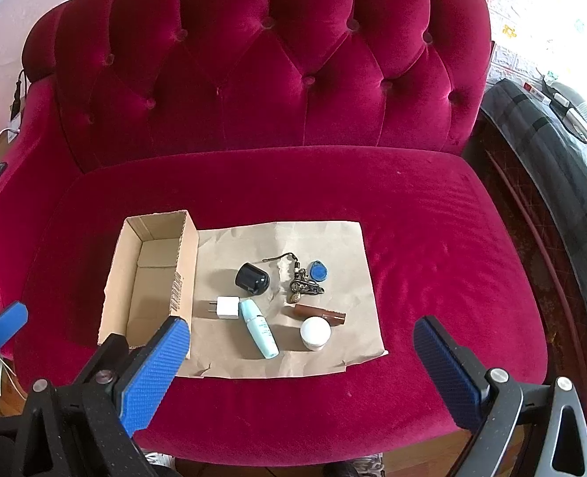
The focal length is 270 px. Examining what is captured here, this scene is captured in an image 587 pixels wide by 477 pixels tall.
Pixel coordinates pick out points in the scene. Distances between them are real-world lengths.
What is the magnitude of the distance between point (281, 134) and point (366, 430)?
579 millimetres

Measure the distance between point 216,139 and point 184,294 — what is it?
0.375 meters

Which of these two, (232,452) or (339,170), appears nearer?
(232,452)

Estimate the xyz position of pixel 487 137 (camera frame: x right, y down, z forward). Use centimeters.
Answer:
(63.0, -33.5, 67.9)

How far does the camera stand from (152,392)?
0.251 ft

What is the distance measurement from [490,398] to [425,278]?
1.246 ft

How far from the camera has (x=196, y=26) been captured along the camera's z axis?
0.400 meters

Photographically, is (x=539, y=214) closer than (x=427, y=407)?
No

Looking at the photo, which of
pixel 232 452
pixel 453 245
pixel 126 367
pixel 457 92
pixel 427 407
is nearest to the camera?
pixel 126 367

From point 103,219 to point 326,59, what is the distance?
1.839 feet

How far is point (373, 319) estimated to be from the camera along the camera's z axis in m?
0.366

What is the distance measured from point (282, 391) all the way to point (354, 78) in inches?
22.76

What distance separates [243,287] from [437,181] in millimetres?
454

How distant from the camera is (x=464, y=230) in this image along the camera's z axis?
45.5 cm

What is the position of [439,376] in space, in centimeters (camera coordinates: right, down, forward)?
(5.5, 5.3, 8.3)

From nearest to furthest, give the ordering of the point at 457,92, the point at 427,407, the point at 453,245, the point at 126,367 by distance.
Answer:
the point at 126,367, the point at 427,407, the point at 453,245, the point at 457,92

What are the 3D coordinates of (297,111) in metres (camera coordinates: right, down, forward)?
(0.007, -0.272, 0.538)

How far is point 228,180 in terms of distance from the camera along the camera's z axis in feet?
1.693

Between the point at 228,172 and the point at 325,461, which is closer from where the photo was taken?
the point at 325,461

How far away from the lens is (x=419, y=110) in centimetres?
53.3

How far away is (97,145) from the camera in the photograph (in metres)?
0.536

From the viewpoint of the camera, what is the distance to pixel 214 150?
590mm

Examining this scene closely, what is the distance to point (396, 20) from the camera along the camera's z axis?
400 mm
